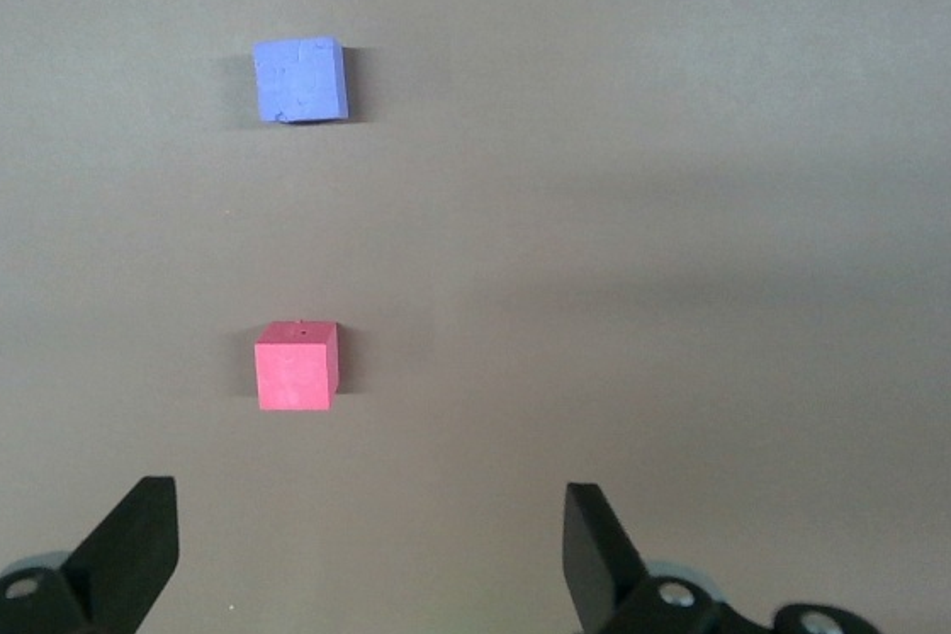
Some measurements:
Aligning the claw with the purple cube seen at (301, 80) in the gripper's own frame takes 74 mm to the left and 176 mm up.
The TCP must translate sideways to align with the red-pink cube seen at (296, 366), by 87 mm to the left.
In this image, the depth of the red-pink cube seen at (296, 366) is roughly 546 mm.
The purple cube seen at (301, 80) appears at a camera distance of 496 mm.
